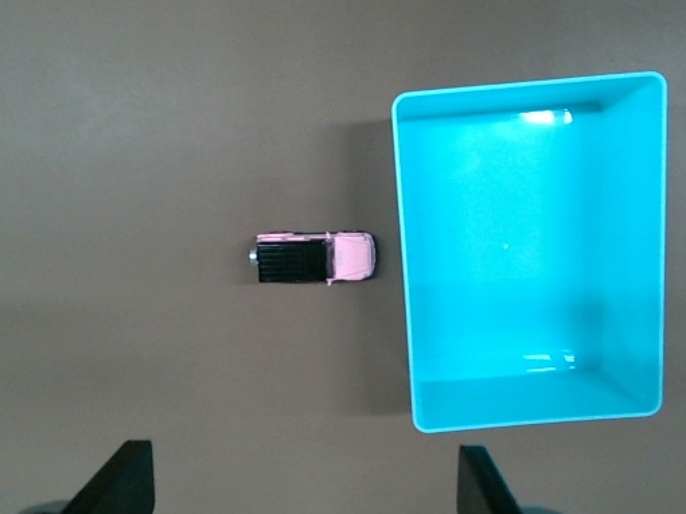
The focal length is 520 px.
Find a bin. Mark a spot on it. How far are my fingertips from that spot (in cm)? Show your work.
Where the fingertips would meet: at (310, 454), depth ~ 16.4 cm
Bin: at (530, 343), depth ~ 59.0 cm
Forward = object depth - fingertip depth = 59.0 - 16.4 = 42.6 cm
Right of the fingertips ~ 22.2 cm
Down from the fingertips ~ 3.0 cm
Total distance = sqrt(forward**2 + right**2 + down**2) = sqrt(42.6**2 + 22.2**2 + 3.0**2) = 48.1 cm
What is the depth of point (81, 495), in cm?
11.9
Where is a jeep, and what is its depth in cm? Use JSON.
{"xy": [315, 257], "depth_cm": 54.1}
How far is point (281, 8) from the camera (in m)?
0.541
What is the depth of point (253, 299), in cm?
59.1
